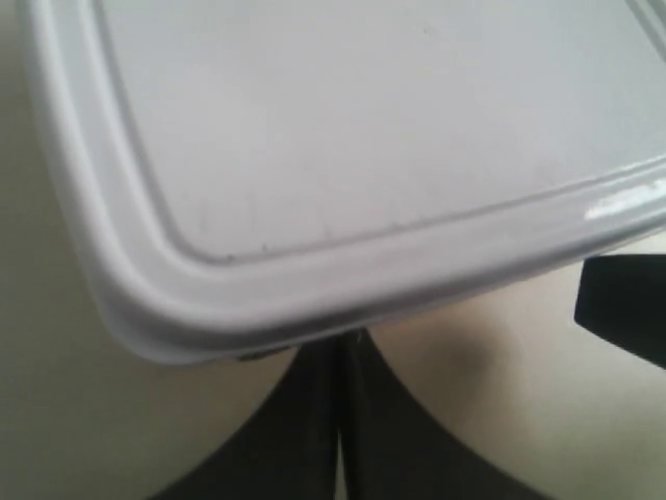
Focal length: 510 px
sensor-to-spot at pixel (28, 220) distance (cm): 14.9
depth of the spot at pixel (392, 450) (cm): 6.9
the spot at pixel (545, 286) z-depth (cm): 18.9
the spot at pixel (155, 475) depth (cm): 13.3
the spot at pixel (190, 461) depth estimate (cm): 13.7
the spot at pixel (375, 350) distance from lens (cm): 10.2
